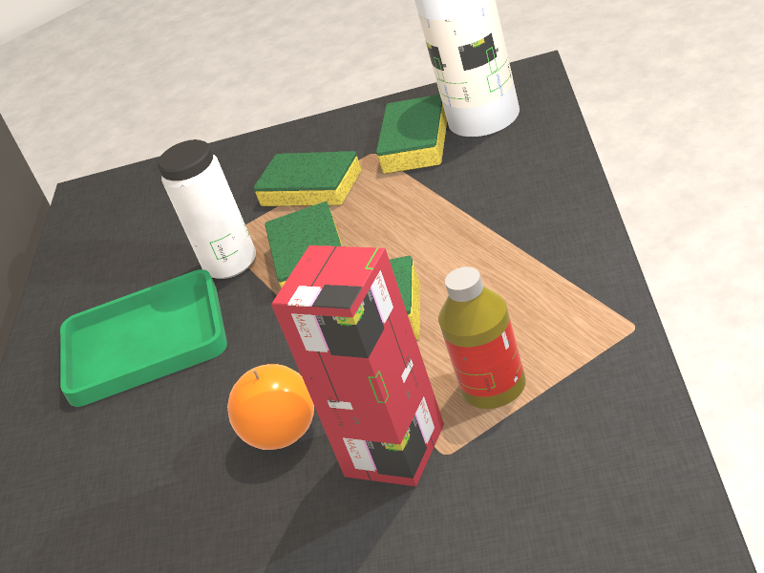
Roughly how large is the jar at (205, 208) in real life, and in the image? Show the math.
Actual size: about 15.6 cm
Endpoints: (178, 143), (234, 275)
Apparent size = sqrt((234 - 178)^2 + (275 - 143)^2) = 143 px
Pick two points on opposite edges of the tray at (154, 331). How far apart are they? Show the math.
Actual size: about 17.5 cm
Endpoints: (61, 366), (219, 308)
Apparent size = sqrt((219 - 61)^2 + (366 - 308)^2) = 168 px
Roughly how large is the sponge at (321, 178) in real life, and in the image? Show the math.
Actual size: about 11.6 cm
Endpoints: (259, 180), (356, 177)
Apparent size = sqrt((356 - 259)^2 + (180 - 177)^2) = 97 px
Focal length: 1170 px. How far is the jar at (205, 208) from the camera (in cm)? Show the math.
Depth = focal length * actual size / apparent size = 1170 * 15.6 / 143 = 127.6 cm
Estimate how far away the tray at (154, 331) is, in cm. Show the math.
Depth = focal length * actual size / apparent size = 1170 * 17.5 / 168 = 121.9 cm
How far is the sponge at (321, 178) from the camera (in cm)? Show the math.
Depth = focal length * actual size / apparent size = 1170 * 11.6 / 97 = 139.9 cm
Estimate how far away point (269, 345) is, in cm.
118.2
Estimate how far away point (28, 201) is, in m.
1.538
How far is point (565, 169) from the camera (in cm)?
128.2
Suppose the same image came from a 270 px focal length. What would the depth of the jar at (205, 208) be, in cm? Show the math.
Depth = focal length * actual size / apparent size = 270 * 15.6 / 143 = 29.5 cm
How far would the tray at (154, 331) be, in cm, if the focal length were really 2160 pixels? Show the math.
Depth = focal length * actual size / apparent size = 2160 * 17.5 / 168 = 225.0 cm
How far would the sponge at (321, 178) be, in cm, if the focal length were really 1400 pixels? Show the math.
Depth = focal length * actual size / apparent size = 1400 * 11.6 / 97 = 167.4 cm
